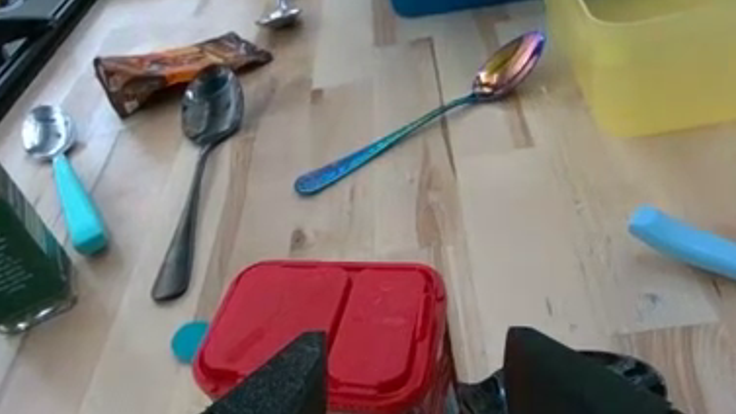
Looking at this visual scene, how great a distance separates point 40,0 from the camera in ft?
12.577

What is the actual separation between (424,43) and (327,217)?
18.6cm

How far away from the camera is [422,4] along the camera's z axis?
49.0cm

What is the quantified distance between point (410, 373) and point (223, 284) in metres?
0.178

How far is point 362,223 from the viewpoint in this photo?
0.323 m

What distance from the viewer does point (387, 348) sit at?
0.157 metres

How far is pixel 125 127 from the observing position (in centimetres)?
46.1

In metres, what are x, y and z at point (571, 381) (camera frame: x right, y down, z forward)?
(0.026, 0.023, 0.082)

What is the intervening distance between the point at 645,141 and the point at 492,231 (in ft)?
0.317

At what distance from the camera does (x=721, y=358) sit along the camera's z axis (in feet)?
0.731

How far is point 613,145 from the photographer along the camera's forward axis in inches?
12.83

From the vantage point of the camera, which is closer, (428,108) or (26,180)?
(428,108)

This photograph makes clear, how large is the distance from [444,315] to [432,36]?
33.1 cm

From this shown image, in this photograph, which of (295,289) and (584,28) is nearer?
(295,289)

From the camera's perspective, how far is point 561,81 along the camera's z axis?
1.257ft

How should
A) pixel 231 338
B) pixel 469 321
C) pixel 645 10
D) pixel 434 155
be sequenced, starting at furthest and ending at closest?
pixel 645 10 → pixel 434 155 → pixel 469 321 → pixel 231 338

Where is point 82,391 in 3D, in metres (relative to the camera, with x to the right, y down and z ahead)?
(-0.127, 0.082, 0.275)
